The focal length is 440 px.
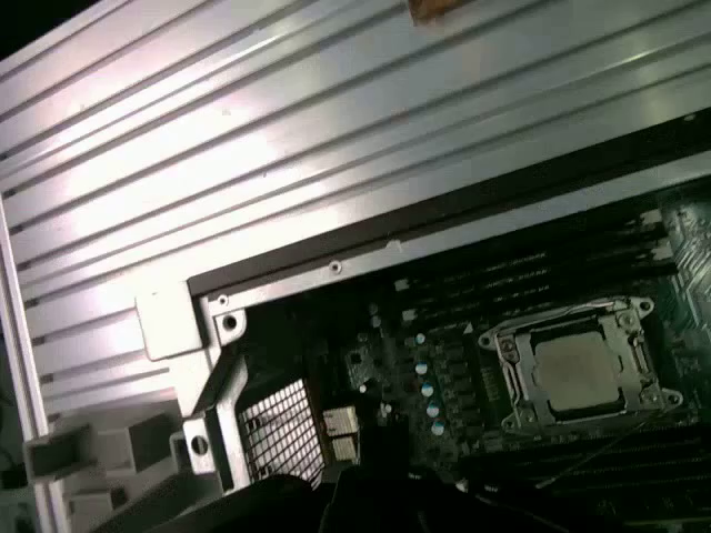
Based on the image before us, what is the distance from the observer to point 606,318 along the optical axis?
26.3cm

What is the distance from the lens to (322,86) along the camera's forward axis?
24.0 cm

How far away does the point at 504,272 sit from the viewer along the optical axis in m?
0.283

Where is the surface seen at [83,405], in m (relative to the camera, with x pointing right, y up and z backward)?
(-0.147, -0.073, -0.238)

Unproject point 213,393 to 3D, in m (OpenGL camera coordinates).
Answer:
(-0.062, -0.053, -0.193)

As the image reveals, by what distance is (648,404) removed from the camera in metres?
0.262

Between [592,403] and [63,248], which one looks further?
[592,403]

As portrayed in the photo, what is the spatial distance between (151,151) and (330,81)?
0.106 metres

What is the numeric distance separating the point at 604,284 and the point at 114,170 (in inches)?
11.44

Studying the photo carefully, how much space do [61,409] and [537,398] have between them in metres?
0.276

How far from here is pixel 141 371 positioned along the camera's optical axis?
0.241 m

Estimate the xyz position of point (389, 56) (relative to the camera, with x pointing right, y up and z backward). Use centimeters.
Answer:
(1.9, 11.7, -23.6)

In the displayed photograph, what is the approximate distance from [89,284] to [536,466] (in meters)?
0.288

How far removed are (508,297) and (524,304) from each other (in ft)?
0.037

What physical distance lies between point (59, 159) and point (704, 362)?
385 mm

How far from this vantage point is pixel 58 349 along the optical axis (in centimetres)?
23.7

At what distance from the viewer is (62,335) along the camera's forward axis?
0.237 meters

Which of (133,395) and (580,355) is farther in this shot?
(580,355)

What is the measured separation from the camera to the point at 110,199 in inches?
9.47

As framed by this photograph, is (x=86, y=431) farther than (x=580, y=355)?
No

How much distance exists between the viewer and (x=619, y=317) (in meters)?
0.261
